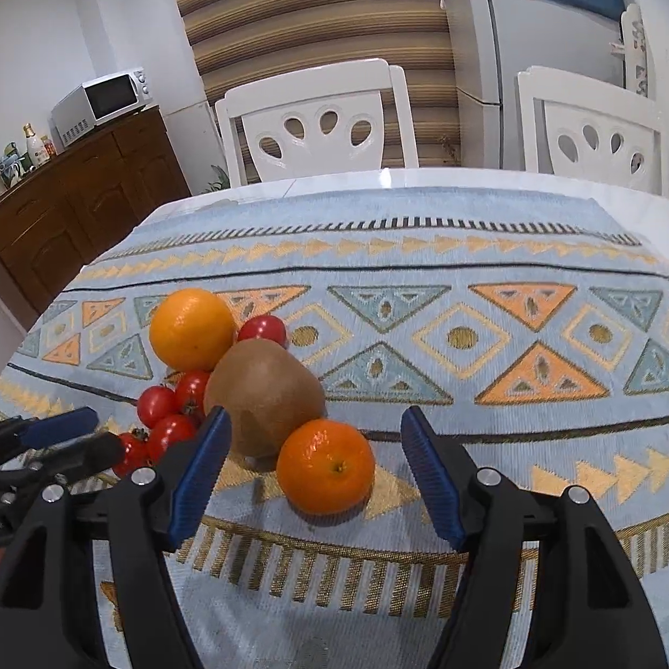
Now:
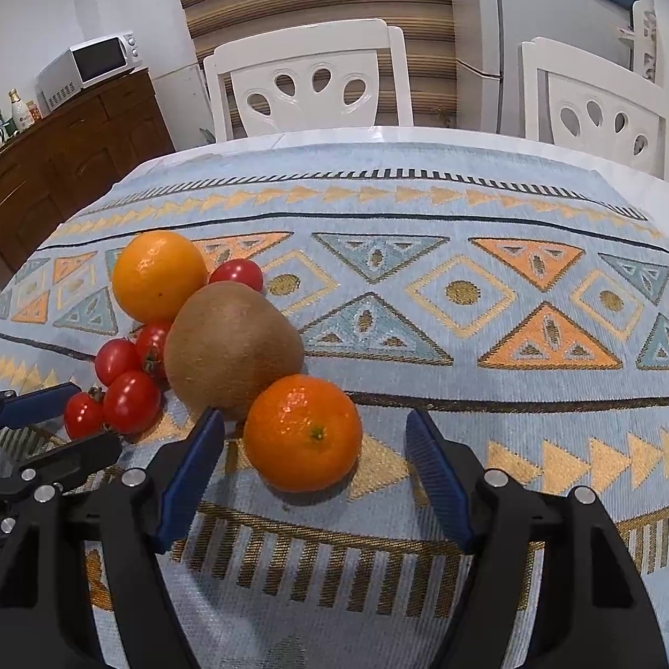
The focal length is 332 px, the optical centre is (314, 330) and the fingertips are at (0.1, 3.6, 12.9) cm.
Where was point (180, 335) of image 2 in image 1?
[220, 387]
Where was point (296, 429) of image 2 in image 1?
[320, 463]
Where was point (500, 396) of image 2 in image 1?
[494, 429]
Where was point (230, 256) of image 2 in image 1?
[255, 309]
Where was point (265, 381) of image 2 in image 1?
[293, 425]
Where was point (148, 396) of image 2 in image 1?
[189, 437]
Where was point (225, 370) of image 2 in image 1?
[260, 417]
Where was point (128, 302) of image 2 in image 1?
[166, 353]
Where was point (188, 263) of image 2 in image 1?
[219, 320]
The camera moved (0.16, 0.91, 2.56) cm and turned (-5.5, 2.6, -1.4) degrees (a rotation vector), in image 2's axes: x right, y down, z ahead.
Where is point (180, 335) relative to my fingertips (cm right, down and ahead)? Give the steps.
In image 1: (220, 387)
Lens distortion: too large to triangulate
Depth ≈ 12.5 cm
Right of the camera ≈ -5.4 cm
Down from the camera ≈ 0.2 cm
Offset = (right, down, depth) − fingertips = (-5.4, 0.2, 12.5) − (0.1, 3.6, 12.9) = (-5.5, -3.4, -0.4) cm
Between the fingers? no
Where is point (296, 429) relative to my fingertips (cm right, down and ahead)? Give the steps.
In image 1: (320, 463)
Lens distortion: small
With the camera's turn undone = (320, 463) rotated by (5.5, -2.6, 1.4) degrees = (302, 427)
Shift in x = 302 − 296 = 6 px, too small to triangulate
Depth ≈ 10.1 cm
Right of the camera = (x − centre x) × depth ÷ focal length = (296 − 314) × 10.1 ÷ 332 = -0.5 cm
Down from the camera = (y − centre y) × depth ÷ focal length = (429 − 330) × 10.1 ÷ 332 = 3.0 cm
Offset = (right, down, depth) − fingertips = (-0.5, 3.0, 10.1) − (0.1, 3.6, 12.9) = (-0.6, -0.6, -2.8) cm
Between the fingers? maybe
